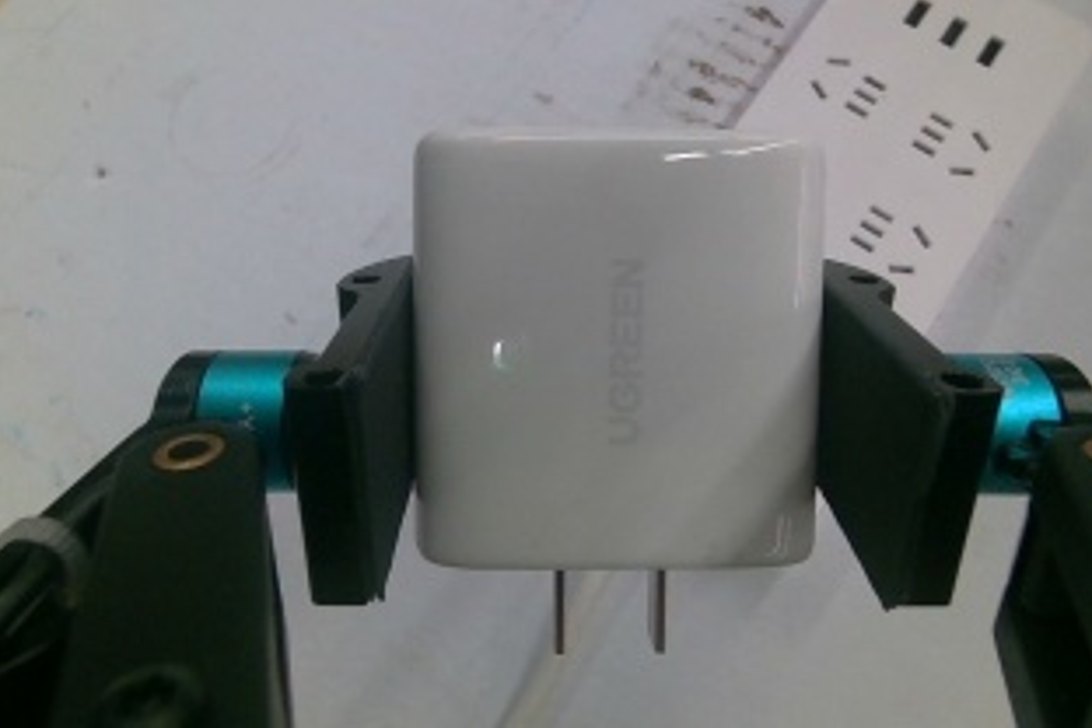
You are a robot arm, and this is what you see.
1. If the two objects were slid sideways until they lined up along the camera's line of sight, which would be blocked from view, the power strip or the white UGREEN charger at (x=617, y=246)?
The power strip.
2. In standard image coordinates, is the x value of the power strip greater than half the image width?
Yes.
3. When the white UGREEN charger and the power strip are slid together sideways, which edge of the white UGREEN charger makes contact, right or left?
Right.
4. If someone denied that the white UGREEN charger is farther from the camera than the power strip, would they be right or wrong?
Right.
